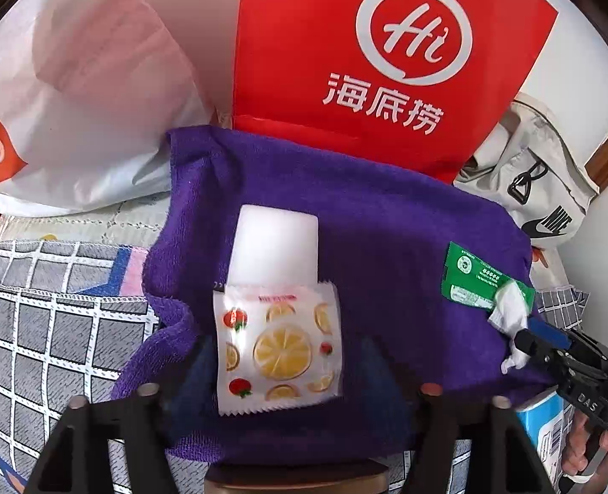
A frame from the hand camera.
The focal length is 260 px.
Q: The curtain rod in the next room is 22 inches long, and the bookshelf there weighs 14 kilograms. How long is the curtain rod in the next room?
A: 22 inches
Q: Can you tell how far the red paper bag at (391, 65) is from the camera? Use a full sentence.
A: The distance from the camera to the red paper bag at (391, 65) is 0.140 m.
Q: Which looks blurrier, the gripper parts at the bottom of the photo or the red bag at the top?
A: The gripper parts at the bottom look blurrier.
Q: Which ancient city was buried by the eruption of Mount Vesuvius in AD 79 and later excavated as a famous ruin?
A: Pompeii was buried by the eruption of Mount Vesuvius.
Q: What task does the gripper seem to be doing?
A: Possibly picking up or moving small items on a cloth
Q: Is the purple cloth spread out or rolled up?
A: It is spread out, with some wrinkles along its edge.
